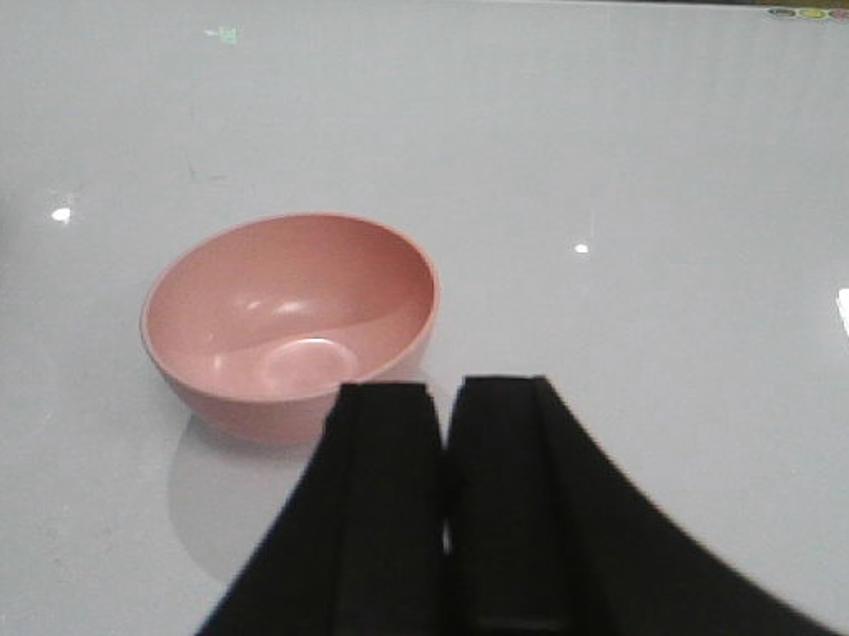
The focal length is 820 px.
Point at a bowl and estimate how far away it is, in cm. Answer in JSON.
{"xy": [288, 308], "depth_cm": 42.4}
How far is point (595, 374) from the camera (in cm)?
41.1
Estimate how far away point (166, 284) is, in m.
0.383
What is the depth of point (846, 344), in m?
0.427
